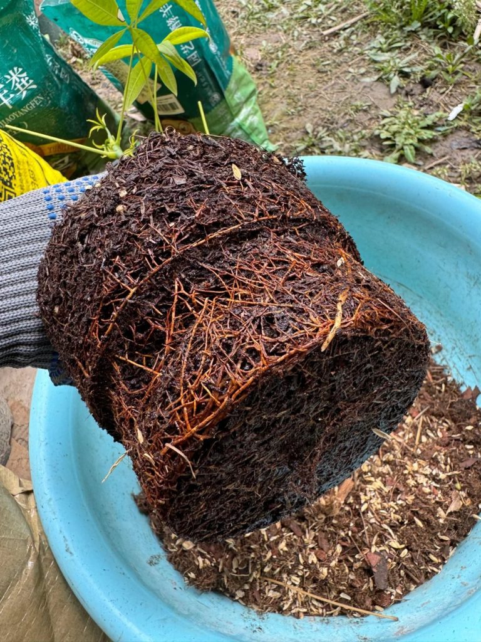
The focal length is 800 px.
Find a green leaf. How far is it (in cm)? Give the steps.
Pixel: (137, 80)
Edges: (126, 108), (148, 57)
Apparent size = sqrt((148 - 126)^2 + (108 - 57)^2) = 56 px
True size ≈ 3.3 cm
Distance = focal length * true size / apparent size = 800 * 3.3 / 56 = 47.1 cm
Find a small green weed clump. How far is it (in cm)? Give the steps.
Pixel: (407, 132)
Edges: (382, 144), (443, 114)
Apparent size = sqrt((443 - 382)^2 + (144 - 114)^2) = 68 px
True size ≈ 7.2 cm
Distance = focal length * true size / apparent size = 800 * 7.2 / 68 = 84.7 cm
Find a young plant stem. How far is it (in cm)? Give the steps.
Pixel: (62, 141)
Edges: (5, 126), (116, 157)
Apparent size = sqrt((116 - 5)^2 + (157 - 126)^2) = 115 px
True size ≈ 7.3 cm
Distance = focal length * true size / apparent size = 800 * 7.3 / 115 = 50.8 cm
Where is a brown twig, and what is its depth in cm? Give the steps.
Pixel: (329, 600)
Edges: (260, 578), (398, 620)
Apparent size = sqrt((398 - 260)^2 + (620 - 578)^2) = 144 px
True size ≈ 10.2 cm
Distance = focal length * true size / apparent size = 800 * 10.2 / 144 = 56.7 cm
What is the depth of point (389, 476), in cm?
61.1
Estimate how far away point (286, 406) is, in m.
0.411
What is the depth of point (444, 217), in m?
0.649
